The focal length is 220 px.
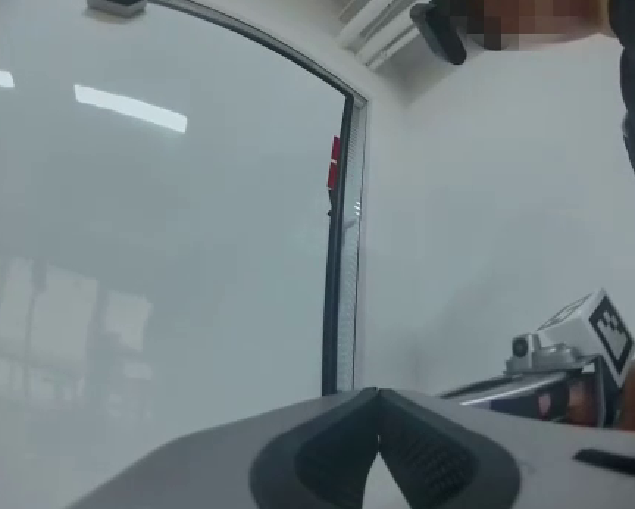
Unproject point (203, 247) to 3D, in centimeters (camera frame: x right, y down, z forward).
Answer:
(-11.7, -0.8, 22.8)

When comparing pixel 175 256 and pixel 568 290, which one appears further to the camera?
pixel 568 290

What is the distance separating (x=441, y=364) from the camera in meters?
0.563

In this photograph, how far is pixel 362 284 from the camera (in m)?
0.653

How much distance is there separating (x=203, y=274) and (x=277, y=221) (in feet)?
0.341

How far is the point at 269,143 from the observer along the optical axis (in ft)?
0.995

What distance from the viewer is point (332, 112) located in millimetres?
391

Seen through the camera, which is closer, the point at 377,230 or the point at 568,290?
the point at 568,290

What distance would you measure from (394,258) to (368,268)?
0.131 metres

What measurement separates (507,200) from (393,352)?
0.611m

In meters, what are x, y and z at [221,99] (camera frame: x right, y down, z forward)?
(-0.142, -0.213, 0.282)

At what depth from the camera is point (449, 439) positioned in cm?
4.6

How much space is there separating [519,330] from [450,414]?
59.1cm

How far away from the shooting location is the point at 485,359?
452mm

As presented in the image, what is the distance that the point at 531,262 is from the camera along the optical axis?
417mm

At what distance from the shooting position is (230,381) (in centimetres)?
19.9

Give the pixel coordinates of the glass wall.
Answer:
(128,287)

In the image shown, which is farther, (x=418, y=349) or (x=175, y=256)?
(x=418, y=349)
